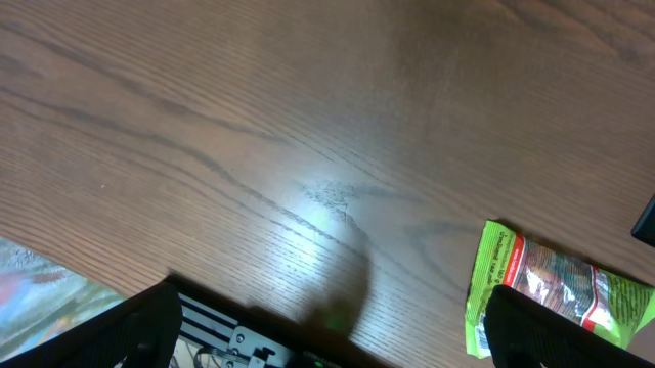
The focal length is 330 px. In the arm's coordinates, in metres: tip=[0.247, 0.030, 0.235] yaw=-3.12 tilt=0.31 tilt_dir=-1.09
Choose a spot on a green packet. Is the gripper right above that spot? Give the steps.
Green packet: at (601, 301)
Where the gripper would land: (363, 174)
Gap right in the image ≈ 0.213 m
Gap up in the image ≈ -0.102 m
Image right, in the arm's axes = (cos(yaw), sin(yaw)) = (cos(-3.12), sin(-3.12)) = (-1.000, -0.022)
Image up, in the arm's axes = (-sin(yaw), cos(yaw)) = (0.022, -1.000)
Move = gap right · image right + gap up · image up = 0.213 · (-1.000, -0.022) + (-0.102) · (0.022, -1.000) = (-0.215, 0.097) m
Target = tip + move = (0.247, 0.030) + (-0.215, 0.097) = (0.032, 0.127) m
Distance to move = √((-0.215)² + 0.097²) = 0.236 m
Lined up (within 0.02 m)? 0.236 ≥ 0.02, so no
